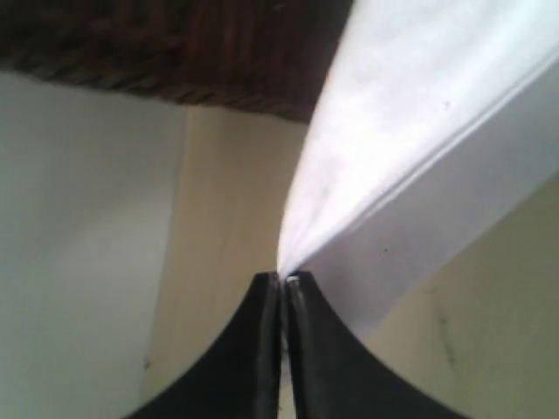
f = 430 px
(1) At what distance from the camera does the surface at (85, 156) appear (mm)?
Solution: 430 millimetres
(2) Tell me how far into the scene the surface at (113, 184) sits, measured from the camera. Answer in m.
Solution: 0.463 metres
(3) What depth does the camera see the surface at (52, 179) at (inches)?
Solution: 16.2 inches
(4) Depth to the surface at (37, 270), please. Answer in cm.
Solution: 42.6 centimetres
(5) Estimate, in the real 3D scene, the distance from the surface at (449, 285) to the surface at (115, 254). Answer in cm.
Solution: 35.5 centimetres
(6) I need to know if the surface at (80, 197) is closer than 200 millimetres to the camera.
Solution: no
